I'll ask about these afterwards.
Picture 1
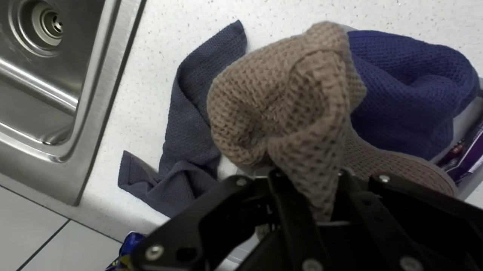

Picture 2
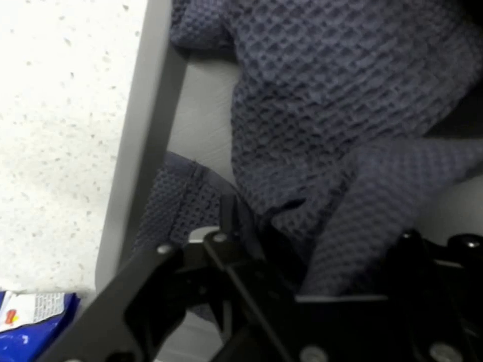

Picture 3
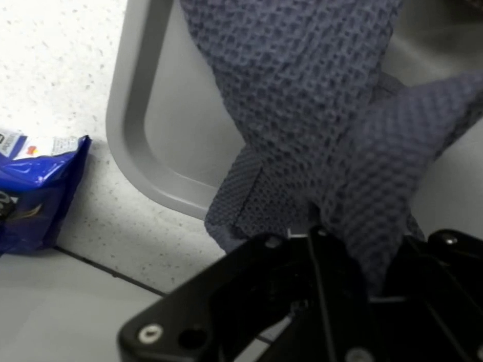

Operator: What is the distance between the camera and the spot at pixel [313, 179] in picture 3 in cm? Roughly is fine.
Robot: Somewhere near 13 centimeters.
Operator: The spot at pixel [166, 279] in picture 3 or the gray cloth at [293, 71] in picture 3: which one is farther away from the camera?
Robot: The spot at pixel [166, 279] in picture 3 is the more distant one.
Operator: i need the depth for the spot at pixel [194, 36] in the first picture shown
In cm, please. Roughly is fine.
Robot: Depth: 35 centimeters.
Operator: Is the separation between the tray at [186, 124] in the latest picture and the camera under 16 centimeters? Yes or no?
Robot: No.
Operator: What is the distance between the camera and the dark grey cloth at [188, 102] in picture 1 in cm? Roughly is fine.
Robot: 35 centimeters or so.
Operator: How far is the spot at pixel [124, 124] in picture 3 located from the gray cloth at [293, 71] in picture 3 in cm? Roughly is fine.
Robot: Best guess: 15 centimeters.
